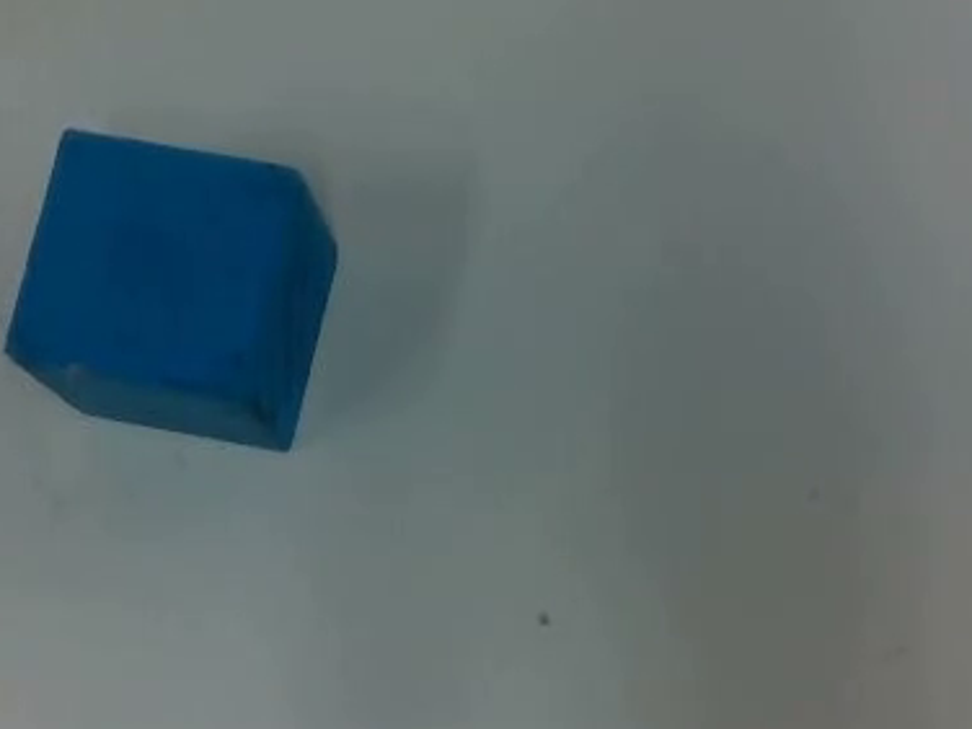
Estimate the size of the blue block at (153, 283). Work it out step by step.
Real size ≈ 6.6 cm
Opposite edges: (28, 258), (323, 317)
Apparent size = sqrt((323 - 28)^2 + (317 - 258)^2) = 301 px
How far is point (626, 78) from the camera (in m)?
0.361
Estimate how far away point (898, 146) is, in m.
0.351
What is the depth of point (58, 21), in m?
0.381
